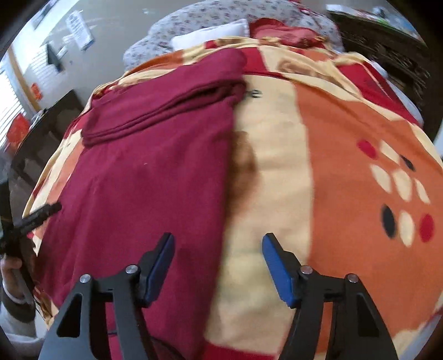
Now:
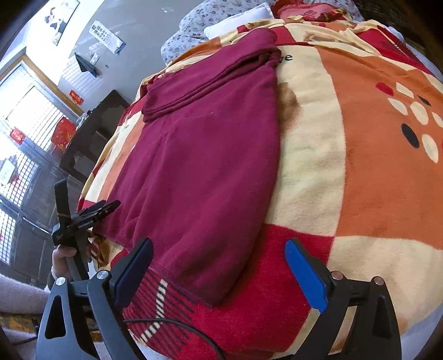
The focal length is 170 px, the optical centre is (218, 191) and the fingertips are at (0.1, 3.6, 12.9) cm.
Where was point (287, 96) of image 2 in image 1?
[244, 155]
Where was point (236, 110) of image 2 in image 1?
[174, 168]
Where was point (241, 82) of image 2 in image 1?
[189, 121]
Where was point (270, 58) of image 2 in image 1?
[231, 92]
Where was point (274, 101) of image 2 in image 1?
[225, 163]
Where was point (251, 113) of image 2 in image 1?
[191, 179]
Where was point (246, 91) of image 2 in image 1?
[192, 138]
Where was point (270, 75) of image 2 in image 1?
[227, 118]
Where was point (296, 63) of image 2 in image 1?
[265, 103]
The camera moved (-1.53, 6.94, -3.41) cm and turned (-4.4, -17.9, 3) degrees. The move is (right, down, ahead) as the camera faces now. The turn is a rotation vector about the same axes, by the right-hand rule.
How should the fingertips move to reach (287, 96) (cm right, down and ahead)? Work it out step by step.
Match in image 1: (244, 155)
Lens distortion: too large to triangulate
Depth ≈ 17.9 cm
Right of the camera ≈ 8.8 cm
Down from the camera ≈ -12.0 cm
Offset = (right, down, depth) − fingertips = (8.8, -12.0, 17.9) − (0.1, 3.6, 12.9) = (8.7, -15.6, 5.0) cm
Between the fingers? no
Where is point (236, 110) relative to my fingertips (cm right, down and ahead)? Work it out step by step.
Match in image 1: (174, 168)
Lens distortion: too large to triangulate
Depth ≈ 19.9 cm
Right of the camera ≈ 2.3 cm
Down from the camera ≈ -10.2 cm
Offset = (right, down, depth) − fingertips = (2.3, -10.2, 19.9) − (0.1, 3.6, 12.9) = (2.2, -13.8, 7.0) cm
Between the fingers? no
